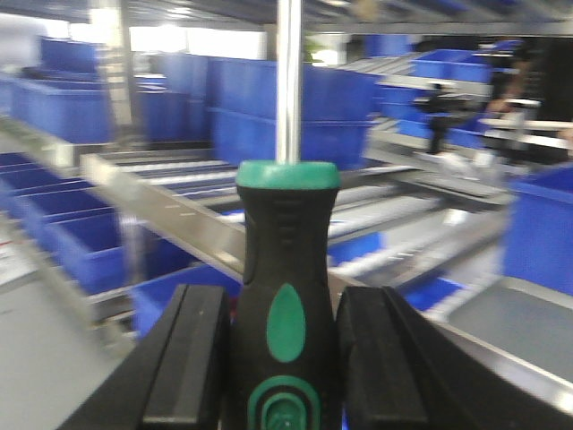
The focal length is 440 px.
What is the Euclidean distance between the surface at <221, 400> and the surface at <350, 74>?
(A) 0.848 m (B) 1.378 m
B
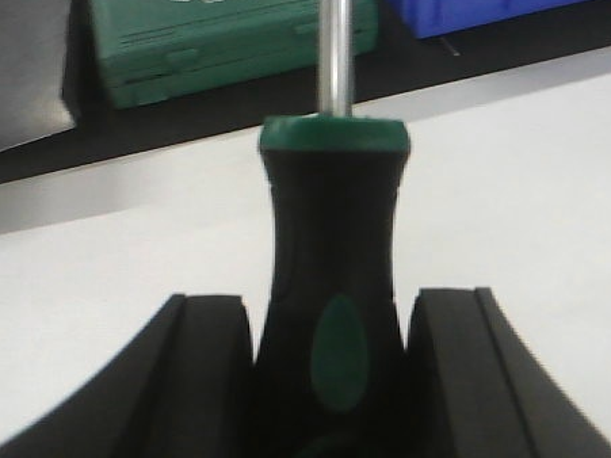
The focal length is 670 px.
What is the Euclidean distance between the surface at <514, 37> and the surface at <14, 329>?
(A) 0.688 m (B) 1.421 m
A
